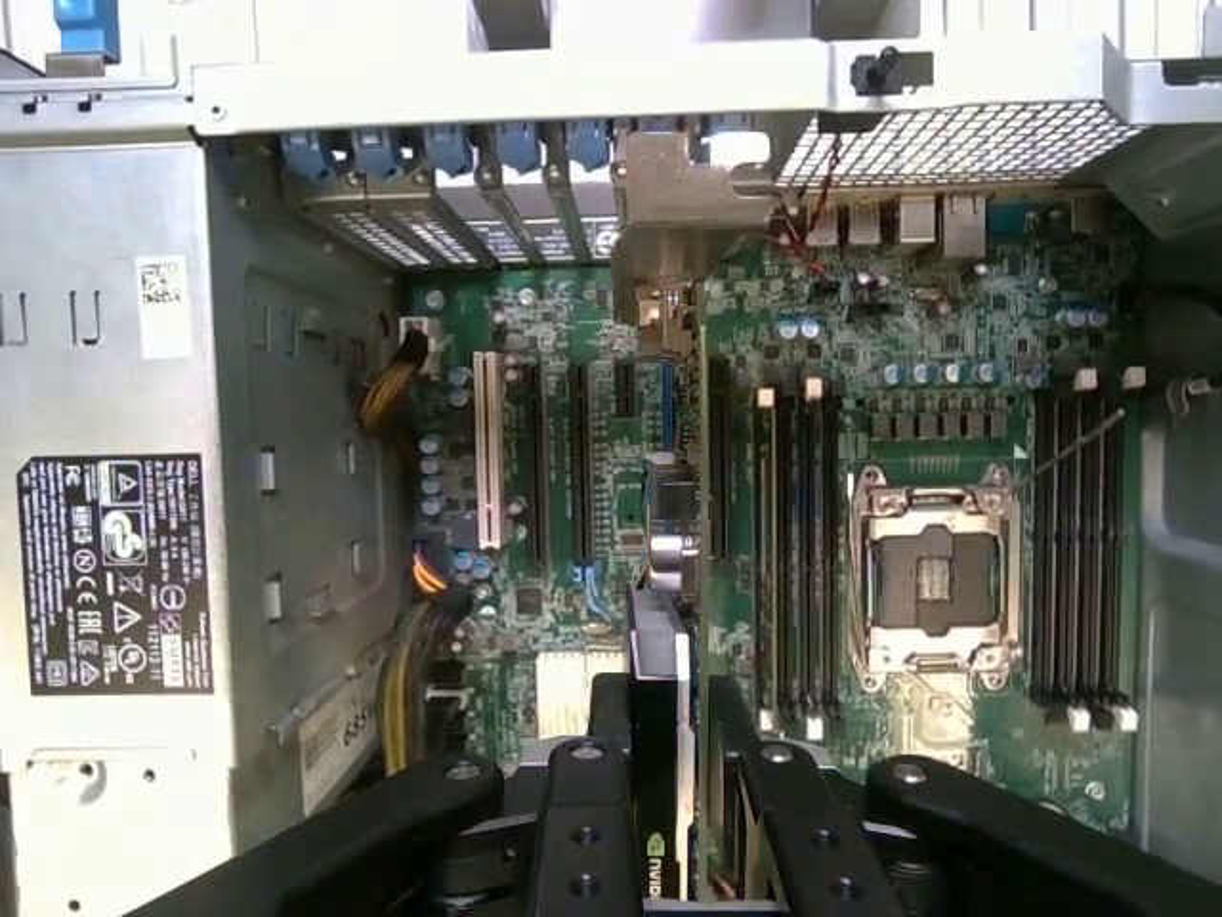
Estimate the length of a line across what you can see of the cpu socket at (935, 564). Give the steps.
Actual size ~ 8.2 cm
Endpoints: (935, 489), (937, 670)
Apparent size = sqrt((937 - 935)**2 + (670 - 489)**2) = 181 px
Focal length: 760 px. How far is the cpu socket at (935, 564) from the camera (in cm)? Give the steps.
Depth = focal length * actual size / apparent size = 760 * 8.2 / 181 = 34.4 cm
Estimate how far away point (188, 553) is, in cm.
19.9
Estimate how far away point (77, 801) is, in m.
0.206
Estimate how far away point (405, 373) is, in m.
0.272
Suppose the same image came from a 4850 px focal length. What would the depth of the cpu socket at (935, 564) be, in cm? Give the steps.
Depth = focal length * actual size / apparent size = 4850 * 8.2 / 181 = 219.7 cm
